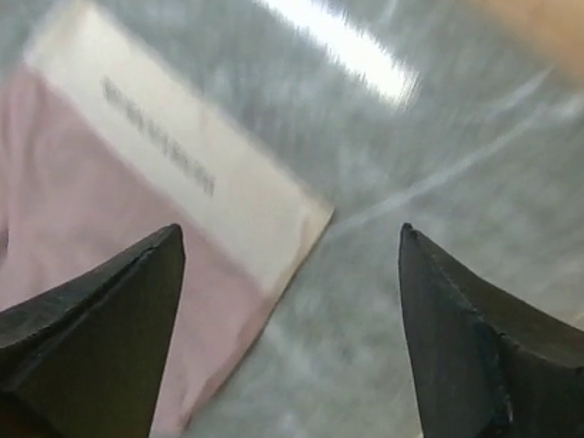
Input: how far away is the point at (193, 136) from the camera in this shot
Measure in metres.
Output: About 0.424 m.
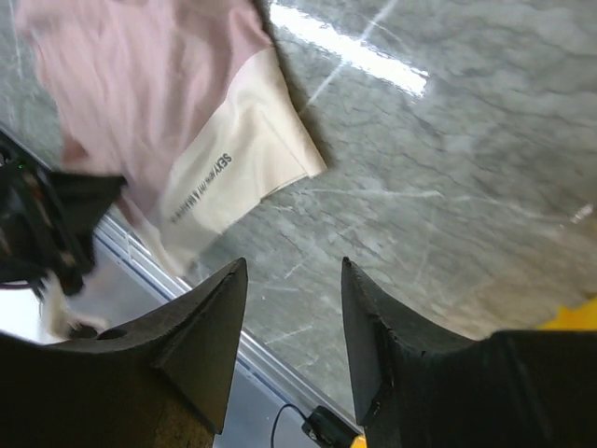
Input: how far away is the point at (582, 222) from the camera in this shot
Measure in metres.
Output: About 0.161 m.
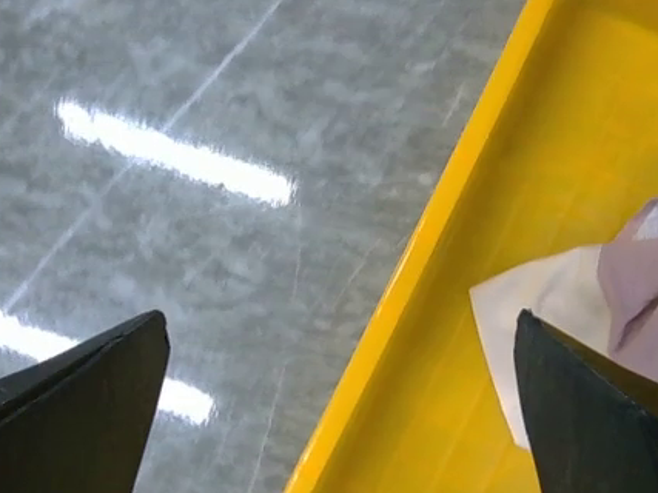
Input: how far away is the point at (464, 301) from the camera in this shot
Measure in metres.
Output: About 0.336 m.
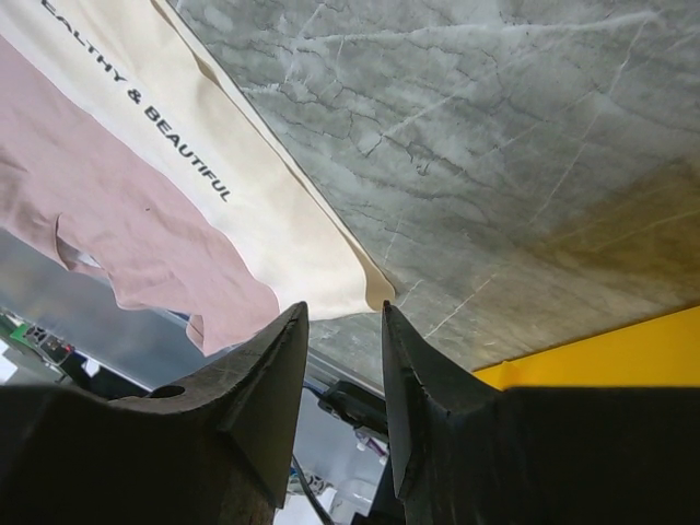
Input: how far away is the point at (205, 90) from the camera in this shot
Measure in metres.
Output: About 0.158 m.
